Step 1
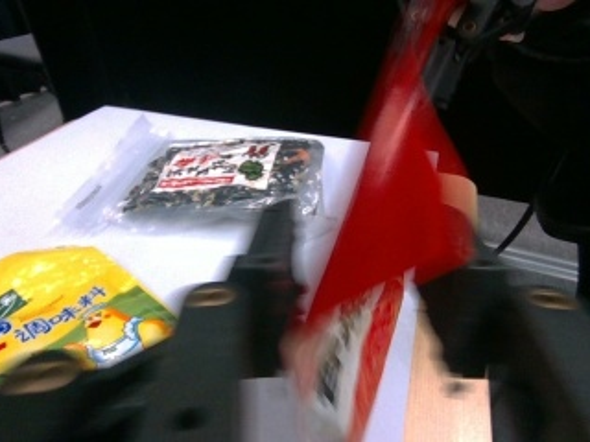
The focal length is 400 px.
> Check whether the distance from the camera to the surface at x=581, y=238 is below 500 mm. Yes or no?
yes
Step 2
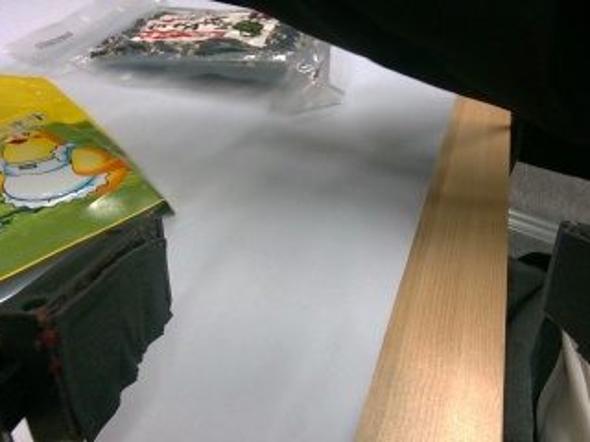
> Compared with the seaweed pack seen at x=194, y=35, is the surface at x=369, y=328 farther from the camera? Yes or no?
no
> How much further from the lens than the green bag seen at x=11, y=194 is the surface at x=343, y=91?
154 mm
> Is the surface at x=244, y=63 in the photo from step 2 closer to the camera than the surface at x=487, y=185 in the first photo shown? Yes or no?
yes
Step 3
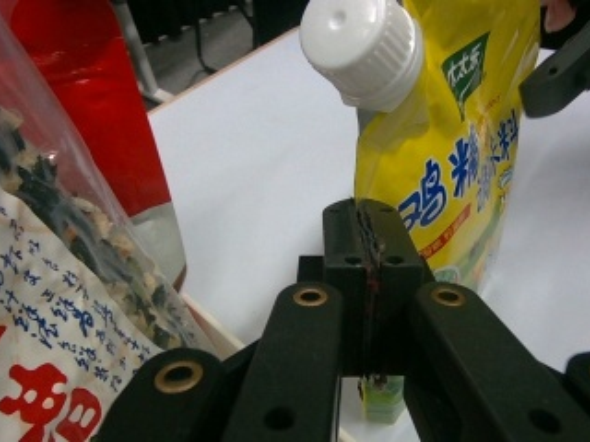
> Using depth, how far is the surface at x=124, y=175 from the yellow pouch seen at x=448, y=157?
116 mm
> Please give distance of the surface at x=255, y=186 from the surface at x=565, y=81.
242 mm
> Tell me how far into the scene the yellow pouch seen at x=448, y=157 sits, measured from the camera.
124 mm
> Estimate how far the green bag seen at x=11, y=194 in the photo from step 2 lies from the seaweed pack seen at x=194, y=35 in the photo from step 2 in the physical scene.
207 mm
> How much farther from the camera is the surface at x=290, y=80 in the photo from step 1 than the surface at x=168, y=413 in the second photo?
908 mm
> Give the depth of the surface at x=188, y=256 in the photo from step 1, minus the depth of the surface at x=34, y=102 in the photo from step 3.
247 mm
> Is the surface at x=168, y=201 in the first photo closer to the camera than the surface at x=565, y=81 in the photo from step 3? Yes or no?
no
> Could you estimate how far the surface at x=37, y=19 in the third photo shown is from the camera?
120 mm
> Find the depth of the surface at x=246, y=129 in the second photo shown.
284 mm
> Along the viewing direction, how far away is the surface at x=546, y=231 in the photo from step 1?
376 mm
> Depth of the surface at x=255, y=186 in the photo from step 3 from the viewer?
345 mm
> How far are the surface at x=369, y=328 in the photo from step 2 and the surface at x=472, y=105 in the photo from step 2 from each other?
302 mm
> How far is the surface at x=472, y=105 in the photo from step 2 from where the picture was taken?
385 mm
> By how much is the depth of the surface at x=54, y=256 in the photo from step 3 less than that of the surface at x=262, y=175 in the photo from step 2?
144 mm
